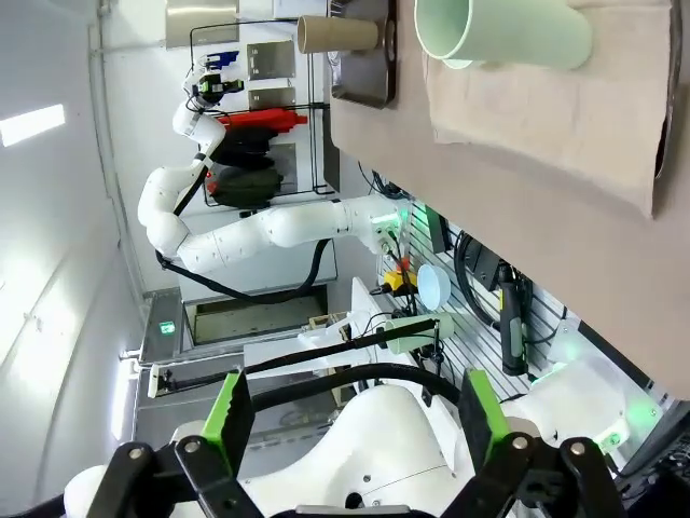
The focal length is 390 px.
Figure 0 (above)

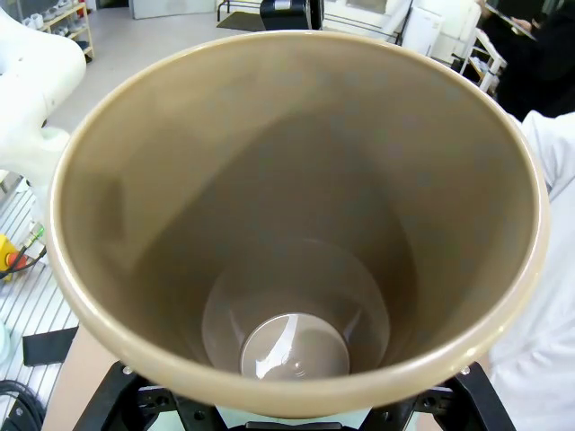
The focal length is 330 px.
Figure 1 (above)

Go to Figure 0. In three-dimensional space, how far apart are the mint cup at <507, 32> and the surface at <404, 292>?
About 88.1 cm.
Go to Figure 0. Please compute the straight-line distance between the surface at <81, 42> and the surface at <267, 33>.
About 200.7 cm.
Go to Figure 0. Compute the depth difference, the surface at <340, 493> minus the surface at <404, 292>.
About -71.1 cm.
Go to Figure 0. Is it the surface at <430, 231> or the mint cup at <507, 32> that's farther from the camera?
The surface at <430, 231>.
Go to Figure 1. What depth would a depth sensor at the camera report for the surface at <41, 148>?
About 38.9 cm.
